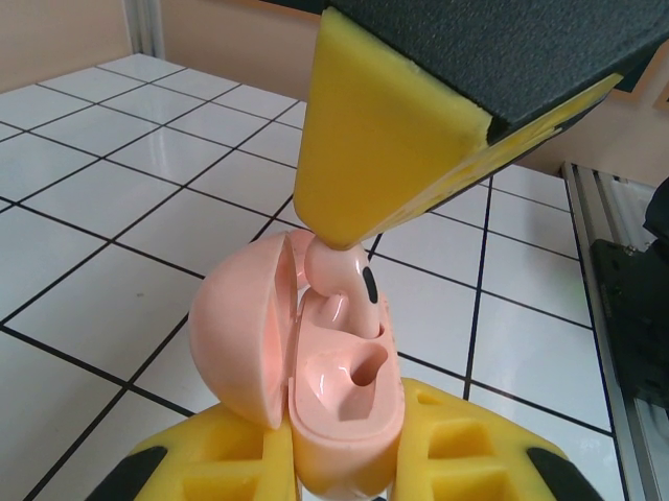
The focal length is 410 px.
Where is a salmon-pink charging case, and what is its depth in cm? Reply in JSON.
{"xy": [266, 355], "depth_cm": 6.4}
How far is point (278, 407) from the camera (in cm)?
6.8
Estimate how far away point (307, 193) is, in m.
0.081
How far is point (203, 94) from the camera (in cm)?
59.7
